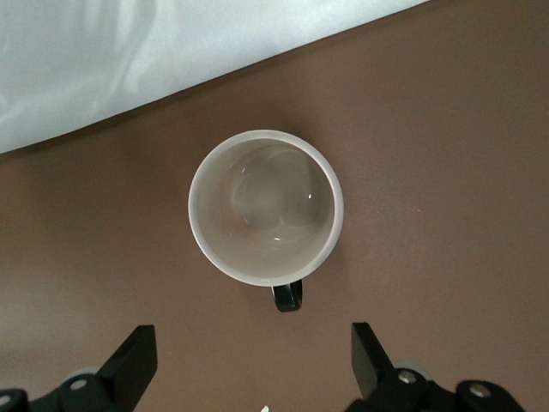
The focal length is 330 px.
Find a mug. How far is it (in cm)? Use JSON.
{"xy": [266, 197], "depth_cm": 28.5}
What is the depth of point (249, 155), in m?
0.282
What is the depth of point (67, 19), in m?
0.283
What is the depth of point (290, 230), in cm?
28.6
